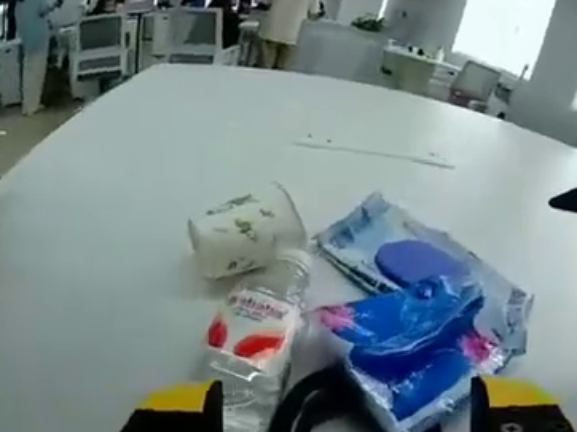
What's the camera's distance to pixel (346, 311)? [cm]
22.2 centimeters.
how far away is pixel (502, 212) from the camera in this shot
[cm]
44.5 centimeters.
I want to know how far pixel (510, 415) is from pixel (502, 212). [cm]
46.8 centimeters.
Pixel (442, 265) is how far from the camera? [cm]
30.7 centimeters.
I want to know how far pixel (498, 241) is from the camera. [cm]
37.8 centimeters.
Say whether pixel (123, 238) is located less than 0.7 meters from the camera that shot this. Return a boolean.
True
